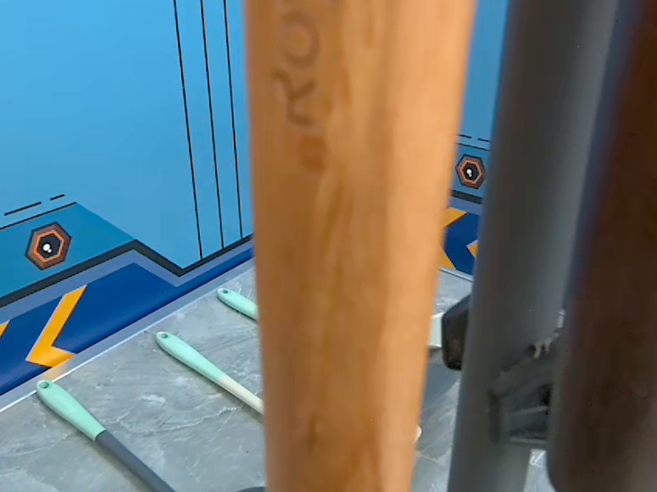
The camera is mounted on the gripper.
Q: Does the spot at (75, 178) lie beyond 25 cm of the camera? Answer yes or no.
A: Yes.
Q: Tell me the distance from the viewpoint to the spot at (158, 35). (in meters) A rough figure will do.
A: 0.61 m.
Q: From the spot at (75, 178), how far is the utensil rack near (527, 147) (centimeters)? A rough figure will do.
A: 58 cm.
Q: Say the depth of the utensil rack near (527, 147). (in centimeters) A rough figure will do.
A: 10 cm.
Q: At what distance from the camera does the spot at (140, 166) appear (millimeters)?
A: 644 mm.
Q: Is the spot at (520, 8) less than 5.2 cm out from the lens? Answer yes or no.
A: No.
